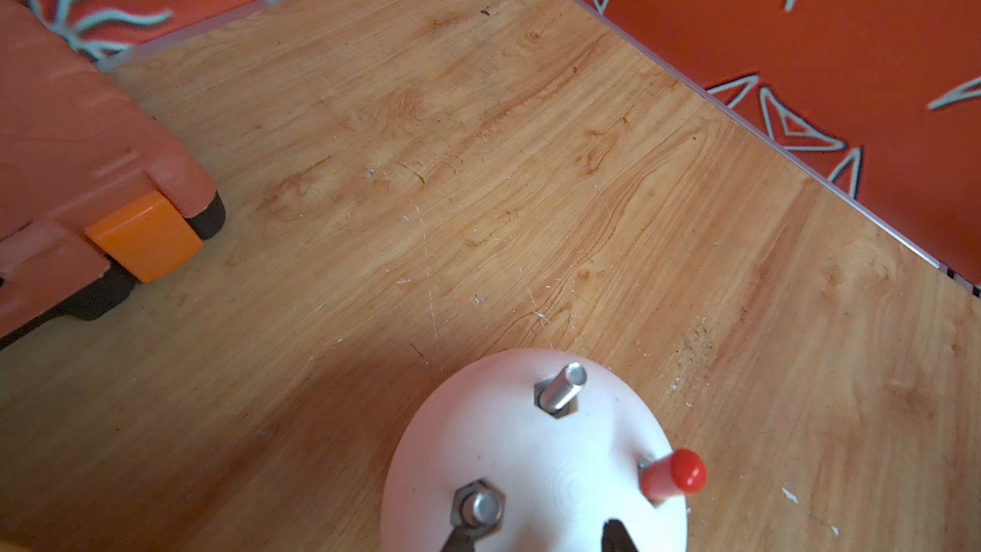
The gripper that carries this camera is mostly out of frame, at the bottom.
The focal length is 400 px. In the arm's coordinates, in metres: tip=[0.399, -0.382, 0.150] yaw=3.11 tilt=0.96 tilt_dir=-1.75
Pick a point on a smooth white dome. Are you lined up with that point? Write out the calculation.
Smooth white dome: at (529, 453)
Going straight down, the gripper lands at: (518, 541)
Offset right in the image ≈ 0.003 m
Offset up in the image ≈ 0.022 m
Image right, in the arm's axes = (cos(yaw), sin(yaw)) = (cos(3.11), sin(3.11)) = (-1.000, 0.032)
Image up, in the arm's axes = (-sin(yaw), cos(yaw)) = (-0.032, -1.000)
Move = offset right · image right + offset up · image up = 0.003 · (-1.000, 0.032) + 0.022 · (-0.032, -1.000) = (-0.004, -0.022) m
Target = tip + move = (0.399, -0.382) + (-0.004, -0.022) = (0.395, -0.404) m
Length of the move = √((-0.004)² + (-0.022)²) = 0.022 m
Lined up (within 0.02 m)? 0.022 ≥ 0.02, so no
